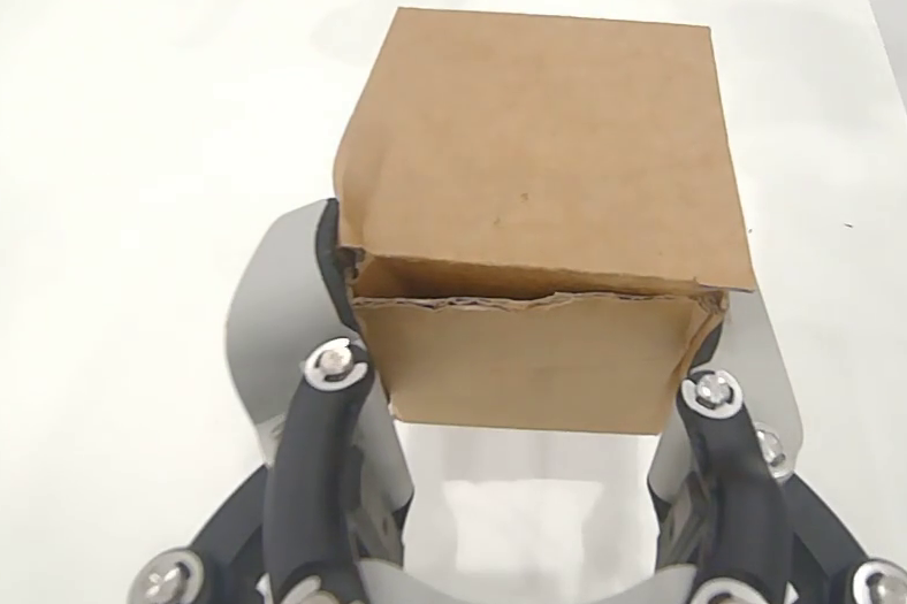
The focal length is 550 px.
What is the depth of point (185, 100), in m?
0.301
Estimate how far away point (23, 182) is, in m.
0.271
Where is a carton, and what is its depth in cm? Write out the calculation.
Location: (545, 137)
Edges: (339, 212), (746, 234)
Apparent span = √((746 - 339)² + (234 - 212)²) = 408 px
Actual span ≈ 7.9 cm
Distance from the camera = focal length × actual span / apparent span = 550 × 7.9 / 408 = 10.6 cm
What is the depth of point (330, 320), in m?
0.094
